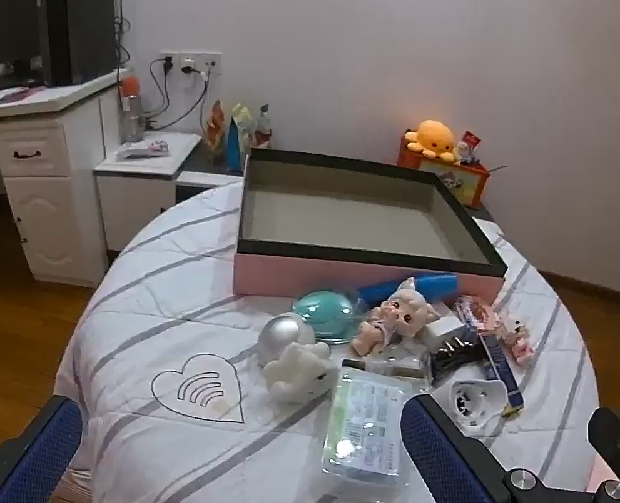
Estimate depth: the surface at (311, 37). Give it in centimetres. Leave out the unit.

127.7

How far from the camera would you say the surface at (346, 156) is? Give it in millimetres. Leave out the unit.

1539

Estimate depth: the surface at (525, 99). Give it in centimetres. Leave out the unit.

136.0

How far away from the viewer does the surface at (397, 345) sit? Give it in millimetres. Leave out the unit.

325

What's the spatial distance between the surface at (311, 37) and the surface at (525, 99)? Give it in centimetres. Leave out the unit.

91.0

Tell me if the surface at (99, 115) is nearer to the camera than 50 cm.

No

